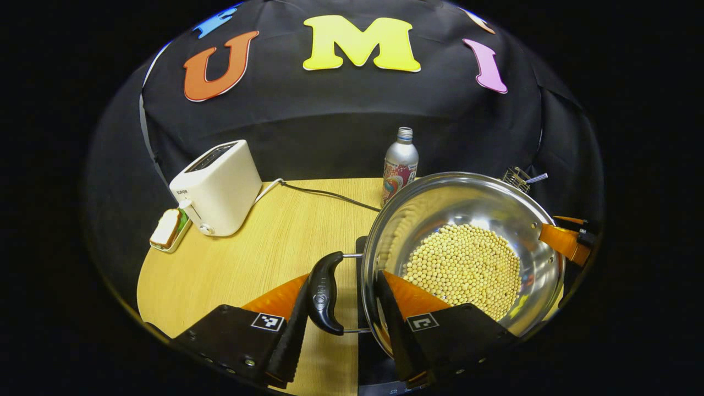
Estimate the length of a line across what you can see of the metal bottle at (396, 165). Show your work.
Real size ≈ 5.7 cm
Opposite edges: (384, 164), (417, 167)
Apparent size = √((417 − 384)² + (167 − 164)²) = 33 px
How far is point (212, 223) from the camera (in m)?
0.250
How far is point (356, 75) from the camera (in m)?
0.417
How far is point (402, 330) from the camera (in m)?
0.062
